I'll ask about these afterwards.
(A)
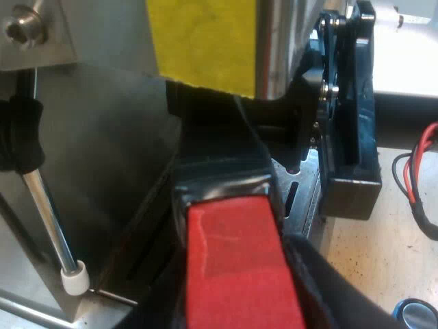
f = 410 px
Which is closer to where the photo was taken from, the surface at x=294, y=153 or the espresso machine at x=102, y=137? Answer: Out of the surface at x=294, y=153 and the espresso machine at x=102, y=137, closest to the camera is the surface at x=294, y=153.
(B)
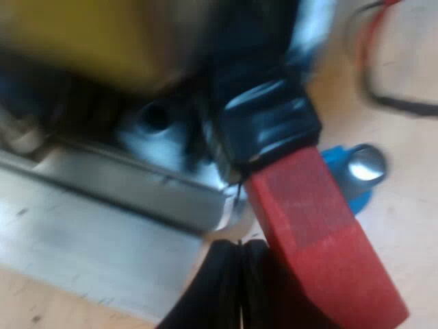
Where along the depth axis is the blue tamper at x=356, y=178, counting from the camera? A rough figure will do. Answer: The distance from the camera to the blue tamper at x=356, y=178 is 237 mm.
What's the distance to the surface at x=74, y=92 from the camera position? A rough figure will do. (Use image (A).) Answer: The surface at x=74, y=92 sits 197 mm from the camera.
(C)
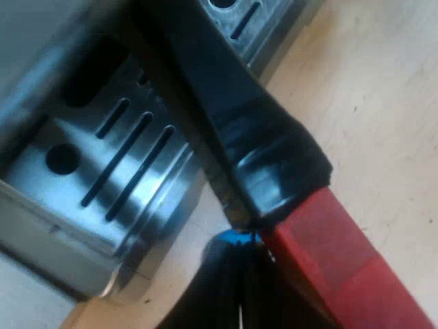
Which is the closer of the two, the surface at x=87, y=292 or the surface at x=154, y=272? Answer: Looking at the surface at x=87, y=292 and the surface at x=154, y=272, what sits nearer the lens is the surface at x=87, y=292.
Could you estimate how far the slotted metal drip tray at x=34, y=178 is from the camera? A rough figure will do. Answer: The image puts the slotted metal drip tray at x=34, y=178 at a depth of 231 mm.
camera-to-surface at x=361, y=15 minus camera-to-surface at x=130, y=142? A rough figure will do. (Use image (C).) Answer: With the surface at x=130, y=142 set to zero depth, the surface at x=361, y=15 sits at 122 mm.
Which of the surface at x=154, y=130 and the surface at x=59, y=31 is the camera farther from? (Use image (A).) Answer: Comparing how far the surface at x=154, y=130 and the surface at x=59, y=31 are from the camera, the farther is the surface at x=154, y=130.
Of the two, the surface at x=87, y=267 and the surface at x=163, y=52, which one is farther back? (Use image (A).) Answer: Depth comparison of the surface at x=87, y=267 and the surface at x=163, y=52: the farther is the surface at x=87, y=267.
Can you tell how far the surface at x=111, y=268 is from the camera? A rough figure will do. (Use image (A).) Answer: The estimated depth of the surface at x=111, y=268 from the camera is 264 mm.
